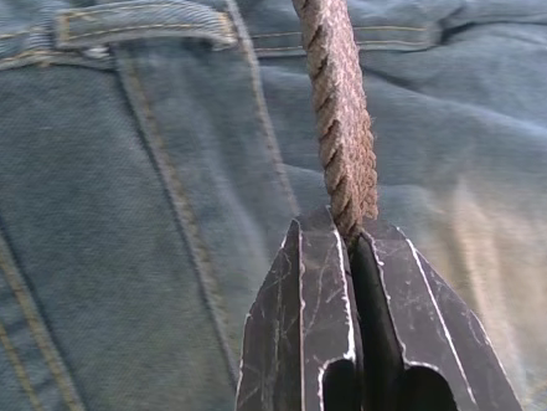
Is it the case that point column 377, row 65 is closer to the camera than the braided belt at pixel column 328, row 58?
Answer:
Nope
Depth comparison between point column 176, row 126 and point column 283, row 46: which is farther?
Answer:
Point column 283, row 46
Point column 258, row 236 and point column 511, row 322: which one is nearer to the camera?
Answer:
Point column 258, row 236
